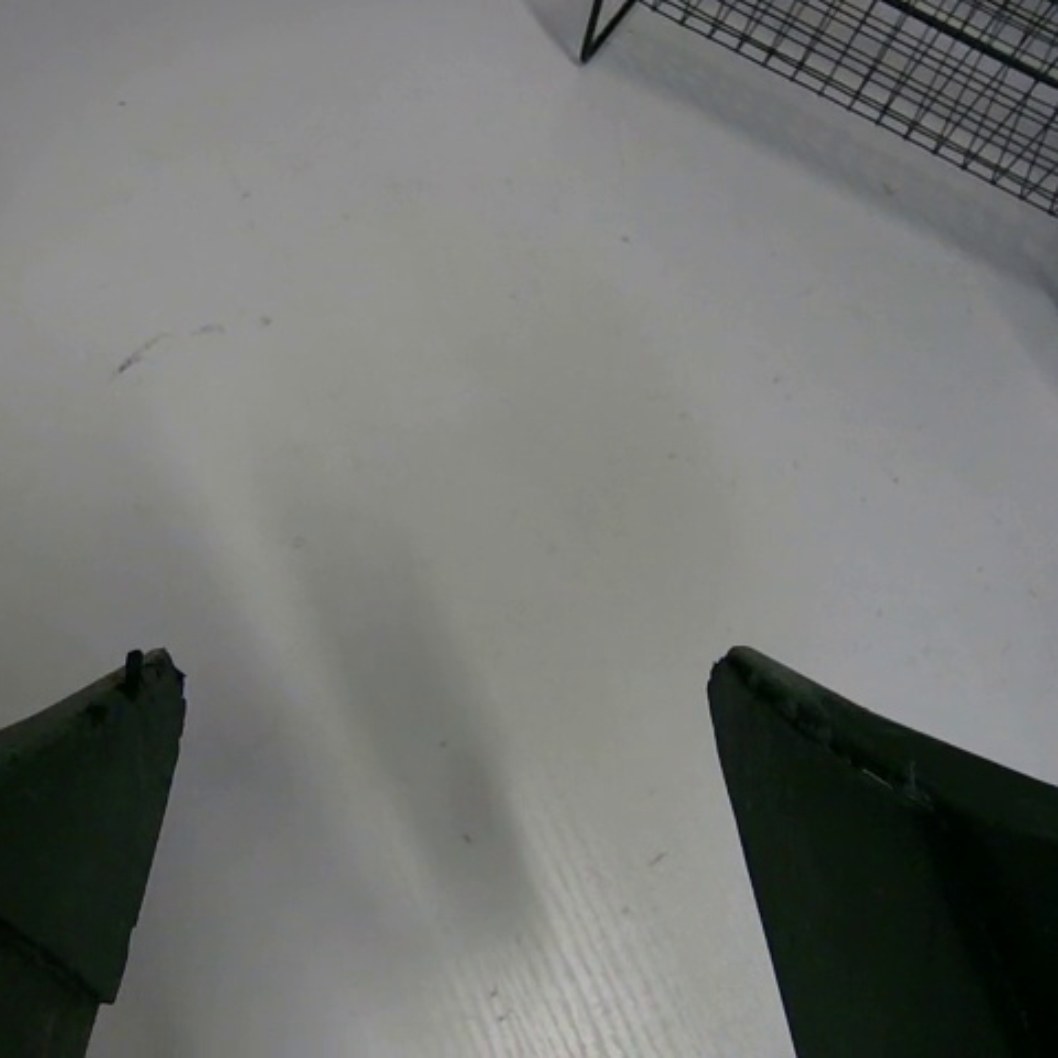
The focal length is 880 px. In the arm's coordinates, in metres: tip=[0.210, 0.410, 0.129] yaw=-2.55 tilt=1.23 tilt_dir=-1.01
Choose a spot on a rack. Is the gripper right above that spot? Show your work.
Rack: pixel (909, 78)
Spot straight below the gripper: (395, 779)
Gap right in the picture ≈ 0.244 m
Gap up in the picture ≈ 0.319 m
Picture right, in the arm's axes = (cos(yaw), sin(yaw)) = (cos(-2.55), sin(-2.55)) = (-0.830, -0.558)
Picture up, in the arm's axes = (-sin(yaw), cos(yaw)) = (0.558, -0.830)
Move = gap right · picture right + gap up · picture up = 0.244 · (-0.830, -0.558) + 0.319 · (0.558, -0.830) = (-0.025, -0.401) m
New position = tip + move = (0.210, 0.410) + (-0.025, -0.401) = (0.185, 0.009) m
Distance to move = √((-0.025)² + (-0.401)²) = 0.402 m
Lined up (within 0.02 m)? 0.402 ≥ 0.02, so no
